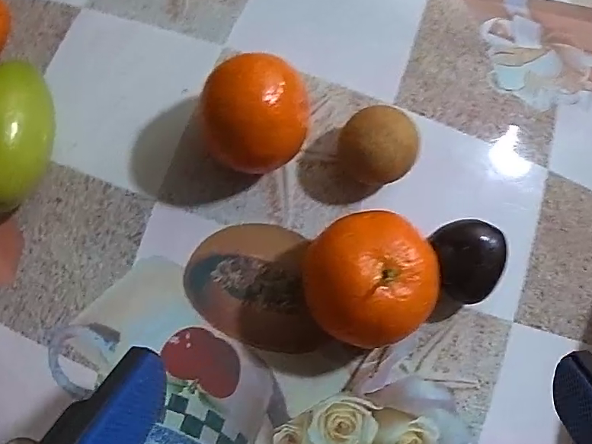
A point further along the ray from the green fruit at [2, 133] past the brown round fruit at [379, 140] lies on which side of the brown round fruit at [379, 140], left or right?

Right.

Turn the photo upside down with a half-turn. Is the green fruit at [2, 133] then to the left or right of the orange at [370, 274]?

Right.

